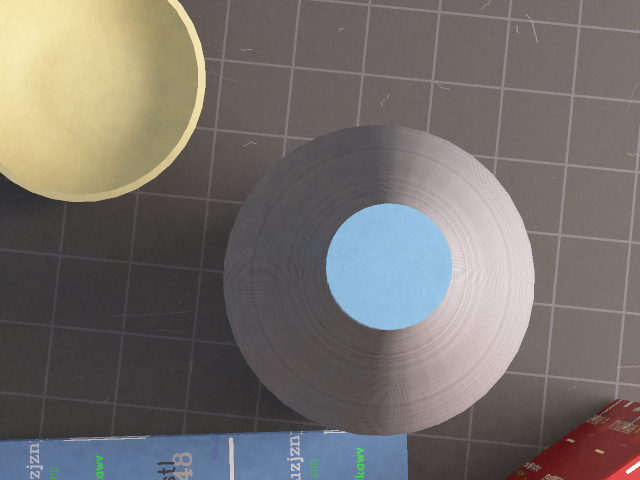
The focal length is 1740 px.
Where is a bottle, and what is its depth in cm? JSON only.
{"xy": [378, 280], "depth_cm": 41.3}
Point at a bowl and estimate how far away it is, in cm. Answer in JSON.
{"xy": [95, 93], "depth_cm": 72.6}
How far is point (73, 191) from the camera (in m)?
0.702
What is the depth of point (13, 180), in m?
0.700
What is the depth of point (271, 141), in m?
0.728
